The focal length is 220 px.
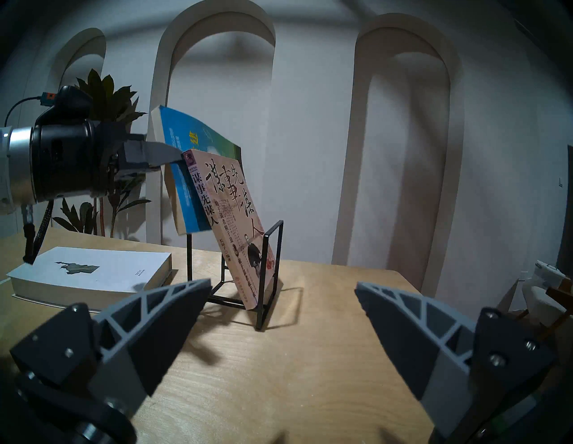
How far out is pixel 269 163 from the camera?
135.5 cm

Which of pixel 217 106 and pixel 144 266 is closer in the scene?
pixel 144 266

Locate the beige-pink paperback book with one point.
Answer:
(235,217)

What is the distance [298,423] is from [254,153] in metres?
1.505

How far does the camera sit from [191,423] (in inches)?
6.20

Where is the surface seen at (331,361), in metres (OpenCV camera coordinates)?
(0.059, 0.171, 0.253)

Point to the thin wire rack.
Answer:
[269,272]

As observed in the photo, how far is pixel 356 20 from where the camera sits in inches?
45.61

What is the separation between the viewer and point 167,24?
1.186m

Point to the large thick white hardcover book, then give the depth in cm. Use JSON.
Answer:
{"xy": [92, 272], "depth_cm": 31.4}

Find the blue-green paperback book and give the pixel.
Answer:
[179,134]

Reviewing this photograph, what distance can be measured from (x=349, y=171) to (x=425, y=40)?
3.901 feet

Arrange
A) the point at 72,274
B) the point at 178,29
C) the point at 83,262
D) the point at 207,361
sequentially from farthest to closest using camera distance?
the point at 178,29 > the point at 83,262 > the point at 72,274 > the point at 207,361

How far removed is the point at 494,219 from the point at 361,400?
5.973ft

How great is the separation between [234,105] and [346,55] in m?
0.792

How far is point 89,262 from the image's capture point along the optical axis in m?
0.346

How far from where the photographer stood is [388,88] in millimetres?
1399

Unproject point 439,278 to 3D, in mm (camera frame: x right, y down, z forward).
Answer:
(1093, 398, 1406)

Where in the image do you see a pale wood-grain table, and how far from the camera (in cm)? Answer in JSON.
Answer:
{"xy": [310, 356], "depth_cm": 25.9}

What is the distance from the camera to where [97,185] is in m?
0.182

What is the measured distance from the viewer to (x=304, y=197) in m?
1.375

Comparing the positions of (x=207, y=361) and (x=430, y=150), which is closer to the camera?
(x=207, y=361)
